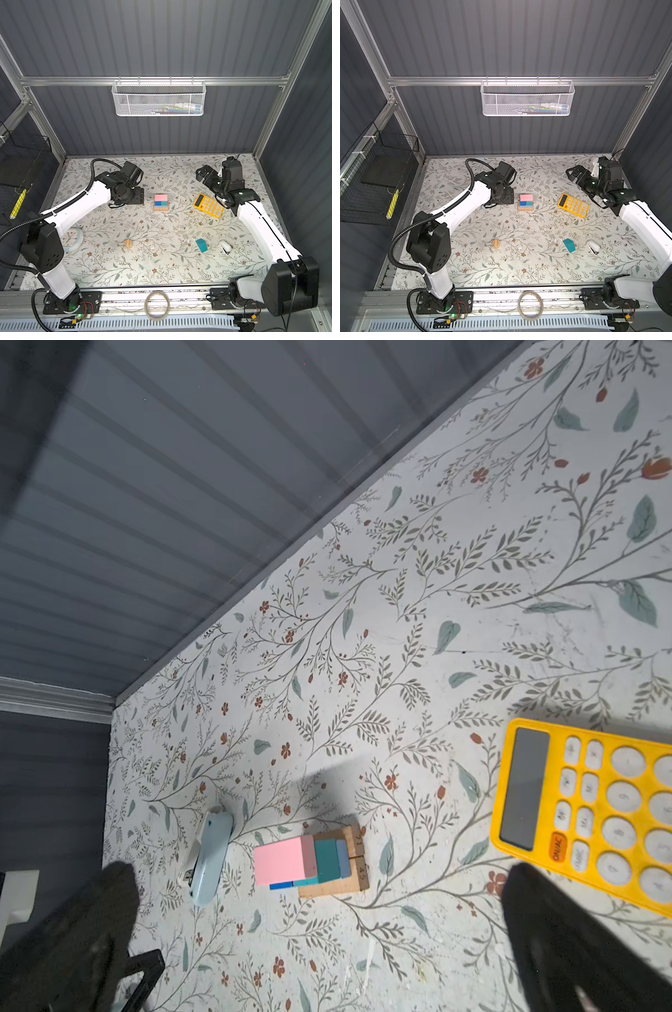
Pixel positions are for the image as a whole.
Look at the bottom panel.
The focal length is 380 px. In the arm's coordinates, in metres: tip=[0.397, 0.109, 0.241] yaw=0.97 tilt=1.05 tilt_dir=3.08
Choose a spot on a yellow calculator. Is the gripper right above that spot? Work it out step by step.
Yellow calculator: pixel (651, 834)
Going straight down, the gripper lands at: (535, 844)
Error right in the picture ≈ 0.059 m
Error up in the picture ≈ 0.005 m
Picture right, in the arm's axes = (cos(yaw), sin(yaw)) = (cos(0.97), sin(0.97)) = (0.565, 0.825)
Picture up, in the arm's axes = (-sin(yaw), cos(yaw)) = (-0.825, 0.565)
Move = error right × picture right + error up × picture up = 0.059 × (0.565, 0.825) + 0.005 × (-0.825, 0.565) = (0.029, 0.051) m
Goal = tip + move = (0.397, 0.109) + (0.029, 0.051) = (0.426, 0.160) m
Length of the move = √(0.029² + 0.051²) = 0.059 m
Lined up (within 0.02 m)? 0.059 ≥ 0.02, so no
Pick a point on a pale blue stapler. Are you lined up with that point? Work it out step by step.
Pale blue stapler: pixel (209, 859)
Going straight down, the gripper lands at: (535, 844)
Error right in the picture ≈ -0.359 m
Error up in the picture ≈ -0.022 m
Picture right, in the arm's axes = (cos(yaw), sin(yaw)) = (cos(0.97), sin(0.97)) = (0.565, 0.825)
Picture up, in the arm's axes = (-sin(yaw), cos(yaw)) = (-0.825, 0.565)
Move = error right × picture right + error up × picture up = -0.359 × (0.565, 0.825) + (-0.022) × (-0.825, 0.565) = (-0.185, -0.309) m
Goal = tip + move = (0.397, 0.109) + (-0.185, -0.309) = (0.212, -0.200) m
Length of the move = √((-0.185)² + (-0.309)²) = 0.360 m
Lined up (within 0.02 m)? 0.360 ≥ 0.02, so no
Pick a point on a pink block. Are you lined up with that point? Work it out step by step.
Pink block: pixel (285, 861)
Going straight down, the gripper lands at: (535, 844)
Error right in the picture ≈ -0.176 m
Error up in the picture ≈ -0.013 m
Picture right, in the arm's axes = (cos(yaw), sin(yaw)) = (cos(0.97), sin(0.97)) = (0.565, 0.825)
Picture up, in the arm's axes = (-sin(yaw), cos(yaw)) = (-0.825, 0.565)
Move = error right × picture right + error up × picture up = -0.176 × (0.565, 0.825) + (-0.013) × (-0.825, 0.565) = (-0.089, -0.153) m
Goal = tip + move = (0.397, 0.109) + (-0.089, -0.153) = (0.308, -0.044) m
Length of the move = √((-0.089)² + (-0.153)²) = 0.177 m
Lined up (within 0.02 m)? 0.177 ≥ 0.02, so no
